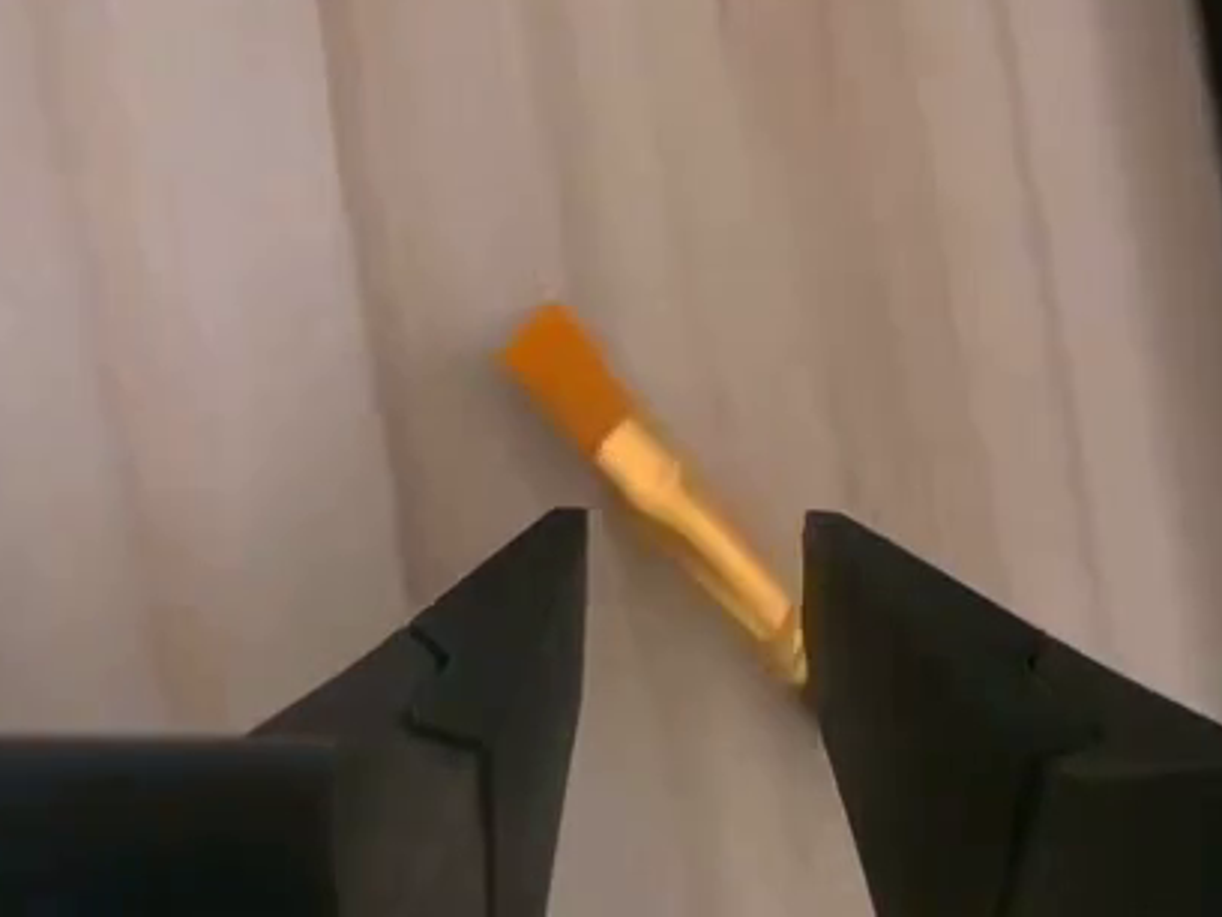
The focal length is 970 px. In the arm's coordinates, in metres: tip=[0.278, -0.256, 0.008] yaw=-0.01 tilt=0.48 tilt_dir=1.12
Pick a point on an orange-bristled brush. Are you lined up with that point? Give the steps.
Orange-bristled brush: pixel (642, 477)
Where the gripper would land: (672, 535)
Gap right in the image ≈ -0.004 m
Gap up in the image ≈ 0.008 m
Image right, in the arm's axes = (cos(yaw), sin(yaw)) = (cos(-0.01), sin(-0.01)) = (1.000, -0.010)
Image up, in the arm's axes = (-sin(yaw), cos(yaw)) = (0.010, 1.000)
Move = gap right * image right + gap up * image up = -0.004 * (1.000, -0.010) + 0.008 * (0.010, 1.000) = (-0.004, 0.008) m
Goal = tip + move = (0.278, -0.256) + (-0.004, 0.008) = (0.274, -0.248) m
Distance to move = sqrt((-0.004)^2 + 0.008^2) = 0.009 m
Lined up (within 0.02 m)? 0.009 < 0.02, so yes
